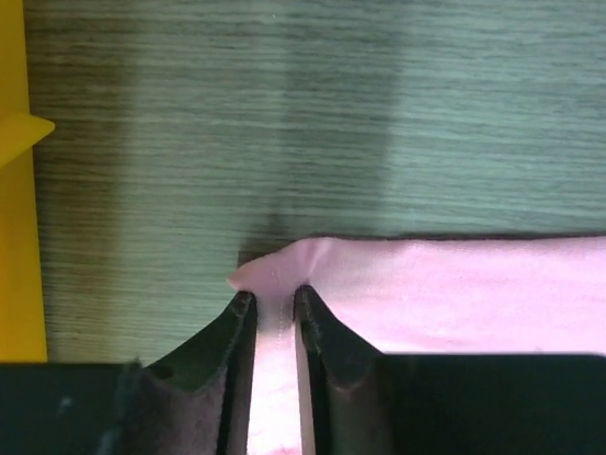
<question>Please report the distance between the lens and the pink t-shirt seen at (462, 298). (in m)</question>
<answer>0.153 metres.</answer>
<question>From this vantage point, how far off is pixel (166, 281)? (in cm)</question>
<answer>15.1 centimetres.</answer>
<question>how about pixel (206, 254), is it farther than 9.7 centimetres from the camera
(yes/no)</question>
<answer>Yes.</answer>
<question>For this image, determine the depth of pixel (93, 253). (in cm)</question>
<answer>14.5 centimetres.</answer>
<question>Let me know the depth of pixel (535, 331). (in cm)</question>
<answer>16.2 centimetres.</answer>
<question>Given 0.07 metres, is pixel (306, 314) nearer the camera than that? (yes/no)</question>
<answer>No.</answer>
